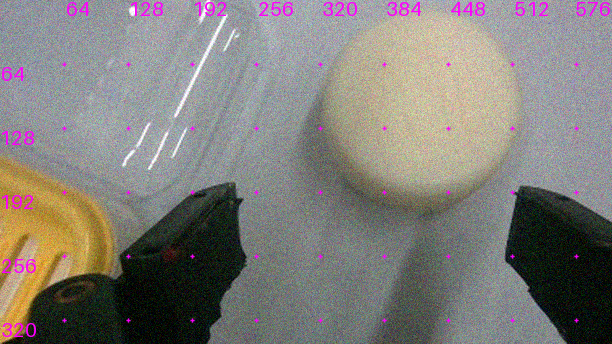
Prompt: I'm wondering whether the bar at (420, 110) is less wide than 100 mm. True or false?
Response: true

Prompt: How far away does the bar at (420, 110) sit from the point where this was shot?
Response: 106 mm

